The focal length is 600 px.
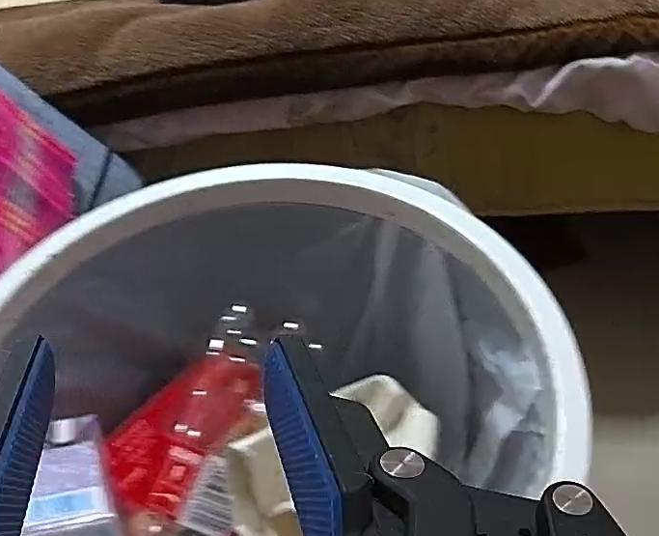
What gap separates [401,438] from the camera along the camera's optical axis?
0.790 feet

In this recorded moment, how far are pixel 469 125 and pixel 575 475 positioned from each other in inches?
17.54

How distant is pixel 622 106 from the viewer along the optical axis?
0.542 meters

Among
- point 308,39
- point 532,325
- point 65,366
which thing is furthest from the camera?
point 308,39

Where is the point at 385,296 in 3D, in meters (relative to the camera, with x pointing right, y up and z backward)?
(0.027, -0.013, -0.282)

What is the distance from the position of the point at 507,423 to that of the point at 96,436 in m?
0.166

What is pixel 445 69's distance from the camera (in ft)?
1.733

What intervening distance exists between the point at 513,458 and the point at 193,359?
17.0cm

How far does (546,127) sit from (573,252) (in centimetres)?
39.8

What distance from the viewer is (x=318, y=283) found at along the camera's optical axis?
29.0 centimetres

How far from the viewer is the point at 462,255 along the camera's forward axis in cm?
24.3

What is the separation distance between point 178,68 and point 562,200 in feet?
1.405

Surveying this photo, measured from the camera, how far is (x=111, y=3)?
23.88 inches

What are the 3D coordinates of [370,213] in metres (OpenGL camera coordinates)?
(0.019, 0.024, -0.268)

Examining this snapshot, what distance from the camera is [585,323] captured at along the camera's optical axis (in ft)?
2.665

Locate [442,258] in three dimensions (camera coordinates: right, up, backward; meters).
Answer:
(0.049, 0.003, -0.254)

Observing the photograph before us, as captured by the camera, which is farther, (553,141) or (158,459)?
(553,141)

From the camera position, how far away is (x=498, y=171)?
23.52 inches

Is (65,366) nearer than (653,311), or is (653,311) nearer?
(65,366)

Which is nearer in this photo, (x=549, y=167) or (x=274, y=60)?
(x=274, y=60)

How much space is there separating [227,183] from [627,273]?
80.2 cm

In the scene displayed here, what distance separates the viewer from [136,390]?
0.953 ft

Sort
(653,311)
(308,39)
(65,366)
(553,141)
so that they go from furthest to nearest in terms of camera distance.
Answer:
(653,311)
(553,141)
(308,39)
(65,366)
